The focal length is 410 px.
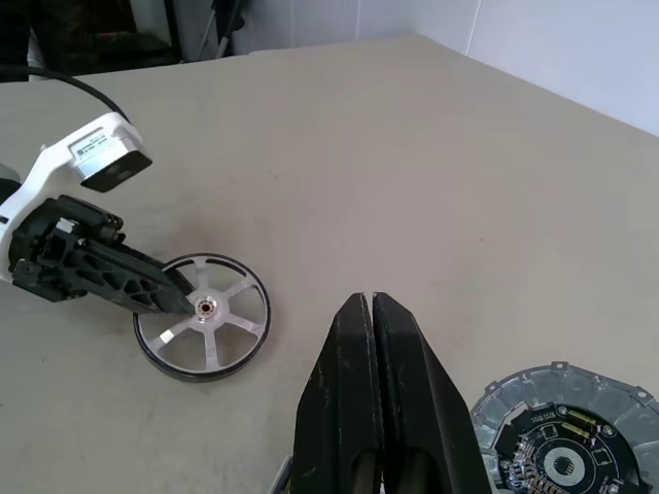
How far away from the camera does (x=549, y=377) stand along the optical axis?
0.622 ft

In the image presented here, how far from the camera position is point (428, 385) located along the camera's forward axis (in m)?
0.068

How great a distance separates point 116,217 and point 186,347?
0.305 ft

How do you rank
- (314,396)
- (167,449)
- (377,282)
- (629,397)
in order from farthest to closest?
(377,282), (167,449), (629,397), (314,396)

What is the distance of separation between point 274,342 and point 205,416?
62 mm

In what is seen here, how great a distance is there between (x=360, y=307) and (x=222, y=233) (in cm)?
28.2

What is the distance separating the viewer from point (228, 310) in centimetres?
26.9

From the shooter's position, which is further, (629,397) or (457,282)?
(457,282)

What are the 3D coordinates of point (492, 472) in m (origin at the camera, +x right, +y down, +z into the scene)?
(0.074, 0.100, 0.177)

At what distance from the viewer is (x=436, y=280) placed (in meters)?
0.322

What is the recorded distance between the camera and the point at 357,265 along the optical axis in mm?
332

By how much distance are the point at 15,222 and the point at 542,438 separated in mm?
289

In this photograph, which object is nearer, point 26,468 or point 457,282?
point 26,468

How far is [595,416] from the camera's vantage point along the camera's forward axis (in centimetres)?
17.1

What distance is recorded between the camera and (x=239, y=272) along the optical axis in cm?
28.4

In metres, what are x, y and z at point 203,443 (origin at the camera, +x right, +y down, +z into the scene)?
(-0.067, 0.109, 0.224)

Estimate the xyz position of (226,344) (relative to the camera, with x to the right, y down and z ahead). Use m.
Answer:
(-0.064, 0.064, 0.266)

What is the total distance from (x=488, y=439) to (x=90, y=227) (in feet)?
0.788

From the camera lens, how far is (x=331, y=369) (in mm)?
72

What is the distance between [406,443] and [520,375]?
0.164 metres

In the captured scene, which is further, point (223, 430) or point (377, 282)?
point (377, 282)

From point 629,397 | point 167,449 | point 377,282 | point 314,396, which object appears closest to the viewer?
point 314,396

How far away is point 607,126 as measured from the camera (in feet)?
1.961
